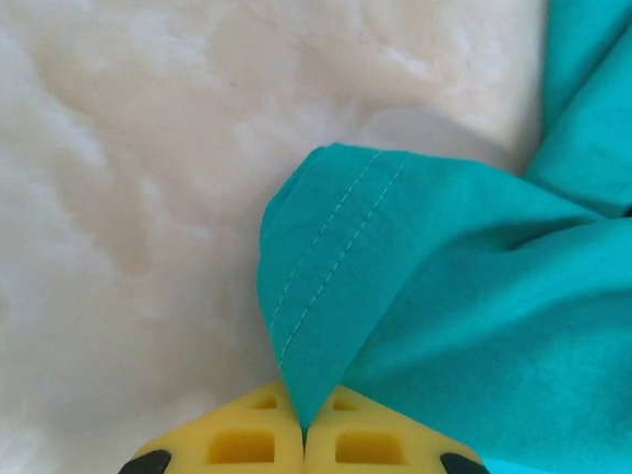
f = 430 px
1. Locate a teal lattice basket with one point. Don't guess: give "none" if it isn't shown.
none
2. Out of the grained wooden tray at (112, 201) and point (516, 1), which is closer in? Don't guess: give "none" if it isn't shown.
none
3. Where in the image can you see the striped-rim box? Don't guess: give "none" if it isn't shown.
none
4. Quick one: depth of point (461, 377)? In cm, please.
approximately 11.1 cm
